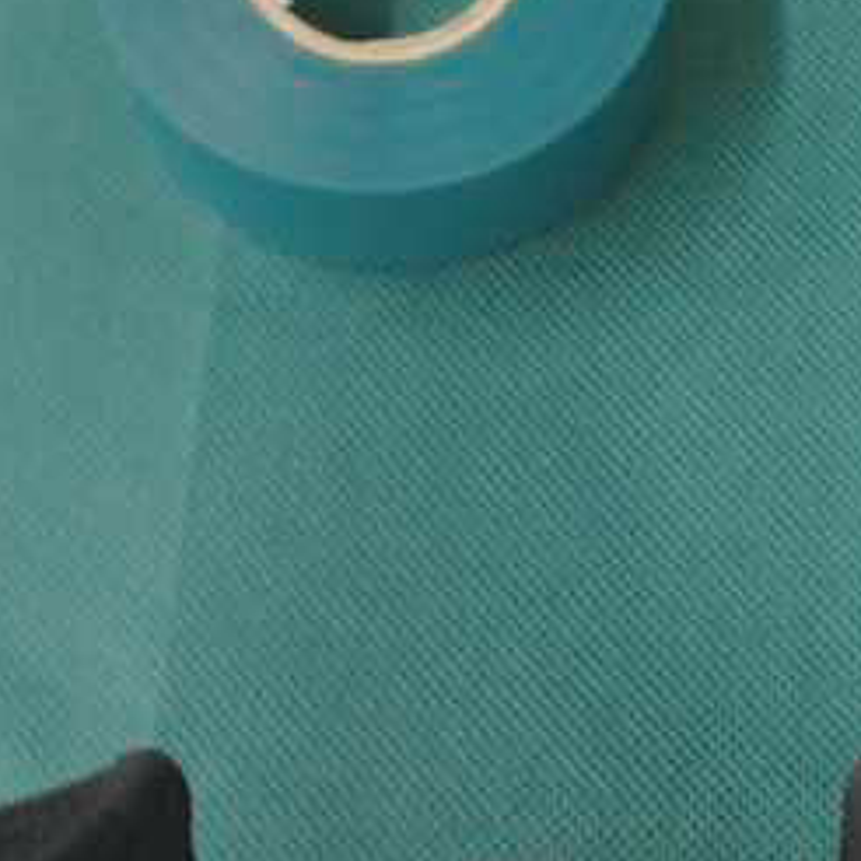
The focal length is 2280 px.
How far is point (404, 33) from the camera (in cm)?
29.5
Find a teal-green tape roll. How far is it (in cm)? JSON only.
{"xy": [439, 145], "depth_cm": 26.8}
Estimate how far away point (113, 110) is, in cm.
29.4
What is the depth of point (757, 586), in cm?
26.9
